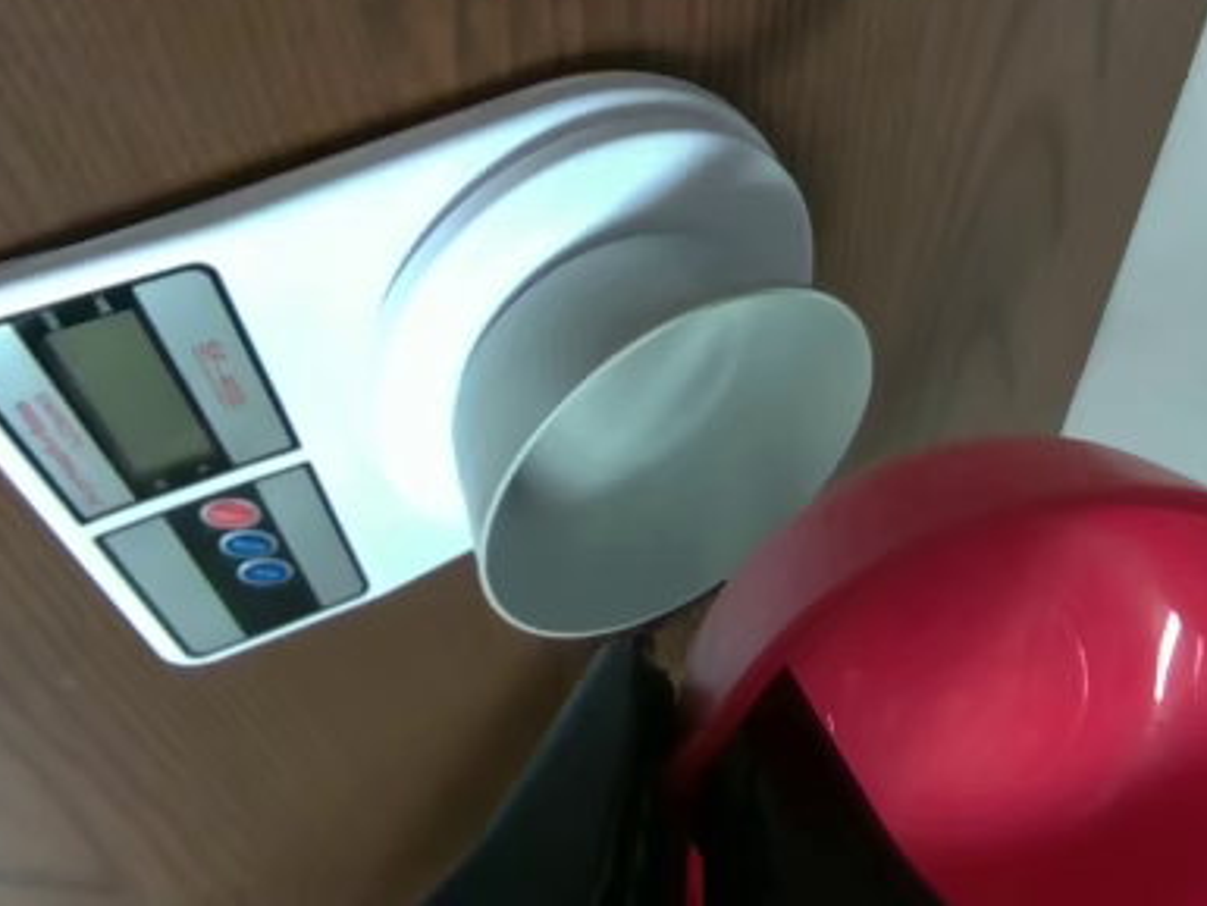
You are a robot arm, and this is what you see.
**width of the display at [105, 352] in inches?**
It measures about 0.8in.

